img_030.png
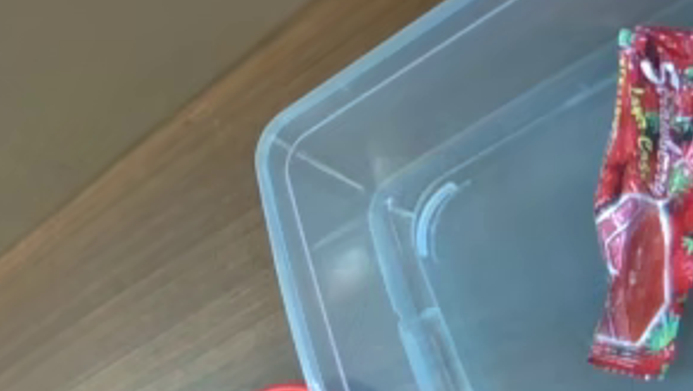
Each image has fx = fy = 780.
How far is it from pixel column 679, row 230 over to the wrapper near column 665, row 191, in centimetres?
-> 1.6 cm.
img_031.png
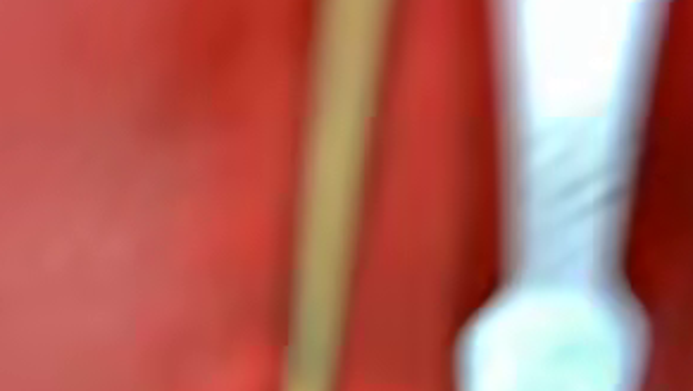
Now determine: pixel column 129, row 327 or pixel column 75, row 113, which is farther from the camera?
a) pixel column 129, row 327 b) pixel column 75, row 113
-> a
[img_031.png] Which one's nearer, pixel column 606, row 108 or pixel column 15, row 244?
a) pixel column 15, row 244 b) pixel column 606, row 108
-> b
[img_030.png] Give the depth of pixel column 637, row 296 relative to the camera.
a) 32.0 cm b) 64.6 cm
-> a
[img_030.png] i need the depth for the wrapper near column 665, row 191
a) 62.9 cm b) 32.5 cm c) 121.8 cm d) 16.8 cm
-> b
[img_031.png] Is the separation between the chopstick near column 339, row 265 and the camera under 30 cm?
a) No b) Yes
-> b
